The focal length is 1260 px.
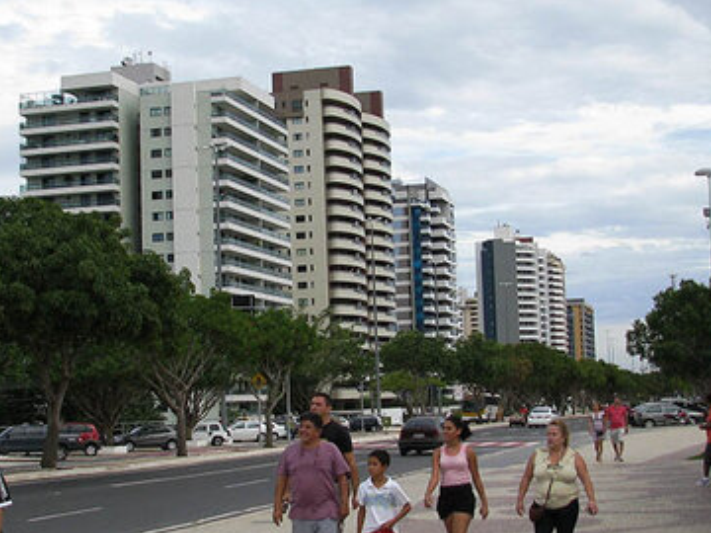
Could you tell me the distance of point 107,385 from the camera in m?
67.6

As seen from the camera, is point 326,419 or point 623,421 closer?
point 326,419

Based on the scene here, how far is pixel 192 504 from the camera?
24.2 meters

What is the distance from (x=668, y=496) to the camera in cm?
2226

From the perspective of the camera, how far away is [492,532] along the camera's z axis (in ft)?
54.3

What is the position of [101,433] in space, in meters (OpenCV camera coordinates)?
(-14.54, 9.56, 71.41)

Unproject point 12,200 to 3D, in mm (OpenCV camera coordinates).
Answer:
(-11160, -2151, 40629)

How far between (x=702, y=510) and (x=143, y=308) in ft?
79.1

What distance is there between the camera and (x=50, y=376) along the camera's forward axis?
138ft

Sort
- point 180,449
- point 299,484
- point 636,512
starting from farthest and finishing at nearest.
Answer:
point 180,449 > point 636,512 > point 299,484

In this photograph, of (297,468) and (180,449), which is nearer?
(297,468)

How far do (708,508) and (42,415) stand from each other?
2521 inches

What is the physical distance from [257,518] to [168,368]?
115ft

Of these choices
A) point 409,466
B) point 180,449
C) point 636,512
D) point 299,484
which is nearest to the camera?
point 299,484

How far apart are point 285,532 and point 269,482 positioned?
44.6 feet

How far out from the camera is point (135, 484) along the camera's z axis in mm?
31871

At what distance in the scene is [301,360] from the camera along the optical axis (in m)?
65.6

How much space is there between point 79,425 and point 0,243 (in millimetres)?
20629

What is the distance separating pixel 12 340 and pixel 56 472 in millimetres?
4462

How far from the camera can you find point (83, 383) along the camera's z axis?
6758 cm

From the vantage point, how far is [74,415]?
246 feet

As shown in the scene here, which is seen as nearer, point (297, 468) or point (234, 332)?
point (297, 468)

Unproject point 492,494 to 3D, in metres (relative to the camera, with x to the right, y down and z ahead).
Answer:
(2.60, 4.34, 23.92)
